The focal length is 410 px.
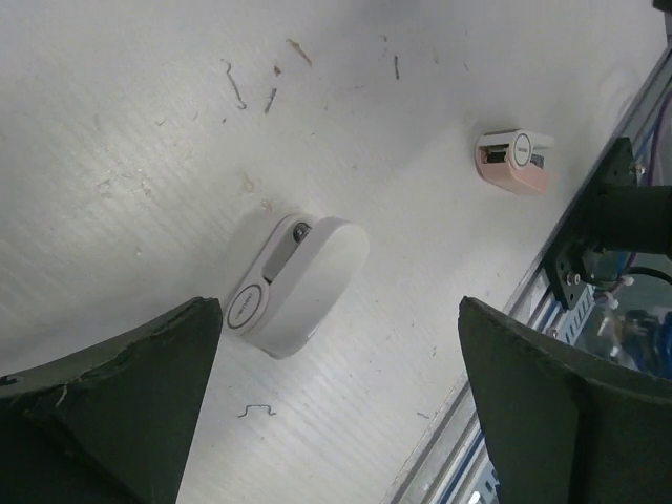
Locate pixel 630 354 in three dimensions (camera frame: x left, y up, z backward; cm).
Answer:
(-38.7, -12.9, -53.5)

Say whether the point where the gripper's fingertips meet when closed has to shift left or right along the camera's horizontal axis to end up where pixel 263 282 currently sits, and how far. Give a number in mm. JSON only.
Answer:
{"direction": "left", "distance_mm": 31}

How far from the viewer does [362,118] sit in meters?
0.21

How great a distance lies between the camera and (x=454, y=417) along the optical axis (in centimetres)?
29.3

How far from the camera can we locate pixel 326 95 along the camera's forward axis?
200 millimetres

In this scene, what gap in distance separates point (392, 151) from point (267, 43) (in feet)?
0.29

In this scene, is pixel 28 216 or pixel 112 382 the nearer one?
pixel 112 382

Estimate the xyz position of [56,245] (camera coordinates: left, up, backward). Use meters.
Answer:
(0.096, 0.004, -0.139)

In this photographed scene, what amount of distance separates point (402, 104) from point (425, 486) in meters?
0.25

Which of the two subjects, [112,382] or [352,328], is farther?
[352,328]

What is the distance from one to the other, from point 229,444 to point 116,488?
0.356ft

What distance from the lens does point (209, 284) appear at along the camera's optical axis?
6.83 inches

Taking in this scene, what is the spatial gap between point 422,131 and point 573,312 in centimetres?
27.6

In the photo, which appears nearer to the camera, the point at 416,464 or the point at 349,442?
the point at 349,442

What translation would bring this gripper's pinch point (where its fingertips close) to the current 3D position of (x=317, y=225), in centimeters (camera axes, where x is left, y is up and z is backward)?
(0.8, 3.1, -2.8)

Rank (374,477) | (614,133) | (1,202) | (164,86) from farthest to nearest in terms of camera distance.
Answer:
(614,133) > (374,477) > (164,86) > (1,202)

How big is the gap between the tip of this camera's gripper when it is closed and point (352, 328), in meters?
0.08

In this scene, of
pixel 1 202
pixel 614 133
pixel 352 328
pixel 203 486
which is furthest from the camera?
pixel 614 133

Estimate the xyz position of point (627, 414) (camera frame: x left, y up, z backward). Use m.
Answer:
(-0.043, -0.023, -0.060)

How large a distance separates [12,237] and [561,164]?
38.1 centimetres

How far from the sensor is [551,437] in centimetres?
8.2

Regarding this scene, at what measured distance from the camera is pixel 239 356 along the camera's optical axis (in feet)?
0.61

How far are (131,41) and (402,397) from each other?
0.23 metres

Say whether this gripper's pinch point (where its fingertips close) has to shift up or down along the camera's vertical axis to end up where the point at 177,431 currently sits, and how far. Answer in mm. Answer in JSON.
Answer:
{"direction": "down", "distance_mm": 31}

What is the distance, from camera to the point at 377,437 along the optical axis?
9.65 inches

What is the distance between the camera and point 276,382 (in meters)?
0.20

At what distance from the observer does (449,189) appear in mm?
265
